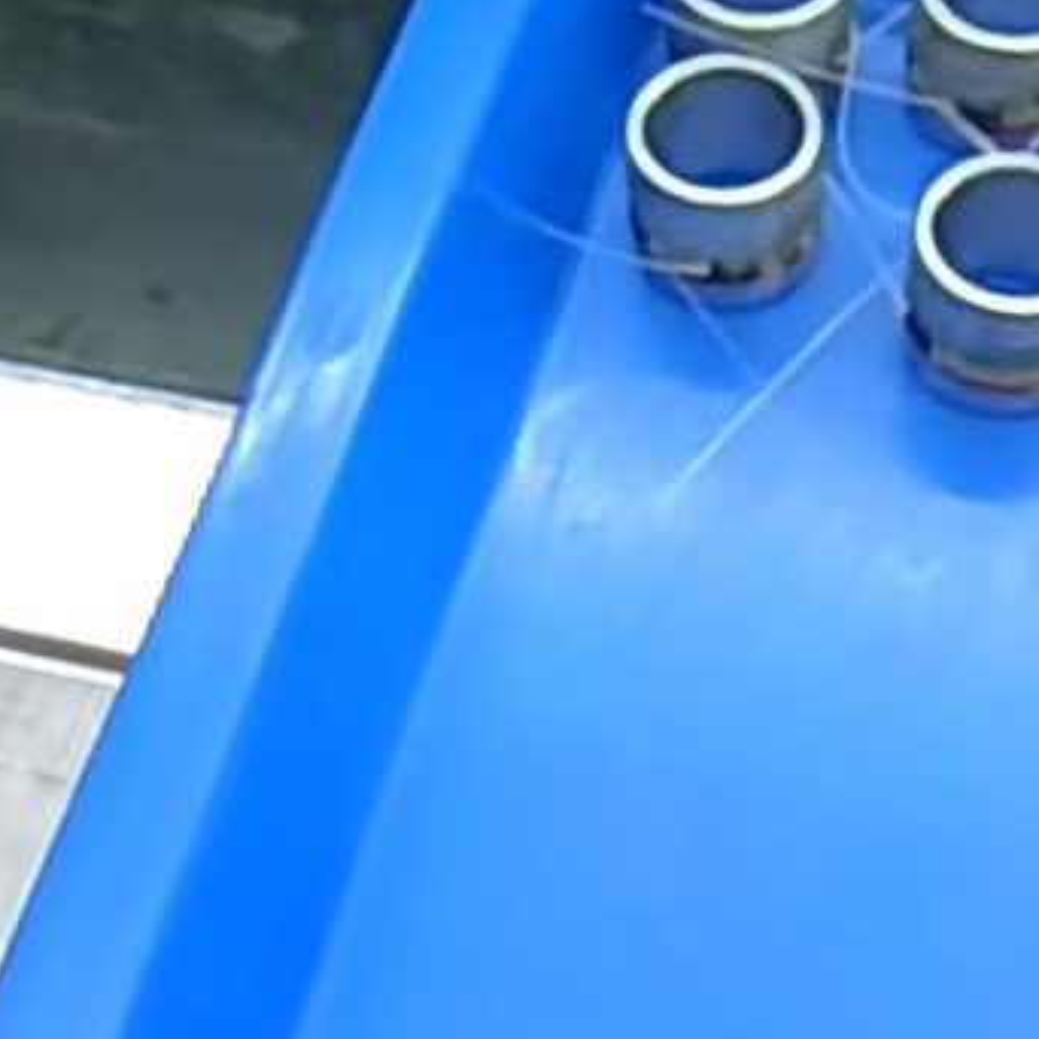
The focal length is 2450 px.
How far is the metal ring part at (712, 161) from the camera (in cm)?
31.8
